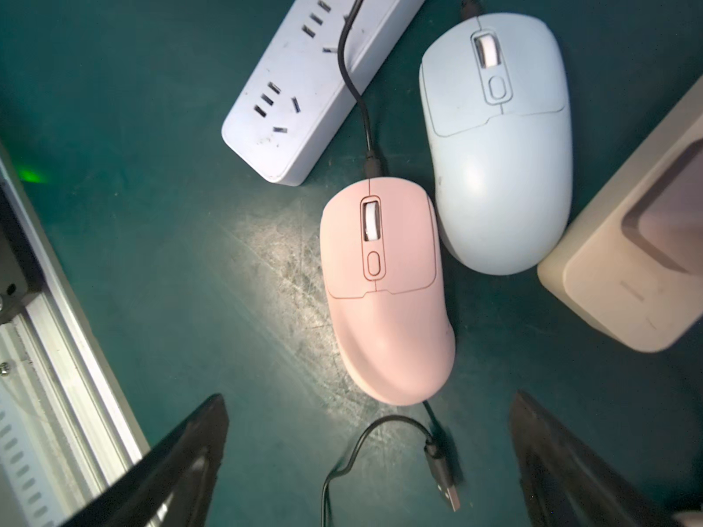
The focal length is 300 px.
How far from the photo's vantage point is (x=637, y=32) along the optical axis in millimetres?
127

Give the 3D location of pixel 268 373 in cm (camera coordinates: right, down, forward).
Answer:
(-5.1, 6.3, 18.7)

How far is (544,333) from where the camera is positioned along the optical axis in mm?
147

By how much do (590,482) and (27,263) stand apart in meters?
0.34

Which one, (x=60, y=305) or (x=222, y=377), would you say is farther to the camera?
(x=60, y=305)

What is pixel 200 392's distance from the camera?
7.93 inches

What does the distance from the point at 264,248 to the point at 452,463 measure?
15.5 centimetres

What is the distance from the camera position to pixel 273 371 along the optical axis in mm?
186

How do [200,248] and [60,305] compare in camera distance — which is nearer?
[200,248]

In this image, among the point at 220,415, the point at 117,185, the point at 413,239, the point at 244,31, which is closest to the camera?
the point at 220,415

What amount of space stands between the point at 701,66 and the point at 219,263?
26.2cm

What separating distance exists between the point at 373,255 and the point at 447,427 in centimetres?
10.1

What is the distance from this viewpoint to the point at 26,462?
0.24m

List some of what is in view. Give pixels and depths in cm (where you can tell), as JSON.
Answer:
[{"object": "black cable", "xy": [353, 88]}, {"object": "pink mouse", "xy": [384, 293], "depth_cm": 12.8}, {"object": "blue mouse", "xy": [498, 159], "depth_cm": 11.8}]

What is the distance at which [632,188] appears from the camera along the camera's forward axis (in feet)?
0.36

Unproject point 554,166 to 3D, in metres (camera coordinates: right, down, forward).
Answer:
(0.080, -0.036, 0.113)

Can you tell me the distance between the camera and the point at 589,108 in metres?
0.13

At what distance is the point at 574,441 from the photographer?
0.07m
